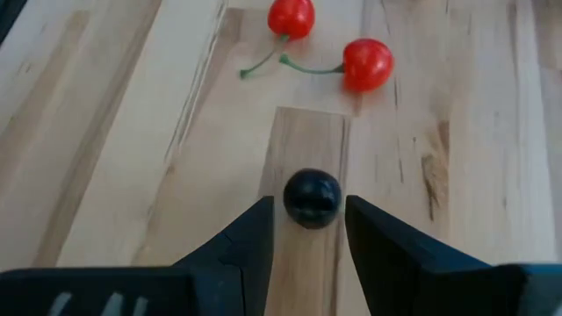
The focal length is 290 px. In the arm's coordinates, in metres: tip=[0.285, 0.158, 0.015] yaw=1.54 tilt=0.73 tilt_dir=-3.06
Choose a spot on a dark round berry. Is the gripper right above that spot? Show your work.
Dark round berry: at (312, 197)
Spot straight below the gripper: (314, 210)
Gap right in the picture: about -0.001 m
Gap up in the picture: about 0.005 m
Picture right, in the arm's axes = (cos(yaw), sin(yaw)) = (cos(1.54), sin(1.54)) = (0.031, 1.000)
Picture up, in the arm's axes = (-sin(yaw), cos(yaw)) = (-1.000, 0.031)
Move = gap right * picture right + gap up * picture up = -0.001 * (0.031, 1.000) + 0.005 * (-1.000, 0.031) = (-0.005, -0.001) m
Goal = tip + move = (0.285, 0.158) + (-0.005, -0.001) = (0.280, 0.157) m
Distance to move = sqrt((-0.005)^2 + (-0.001)^2) = 0.005 m
Lined up (within 0.02 m)? 0.005 < 0.02, so yes
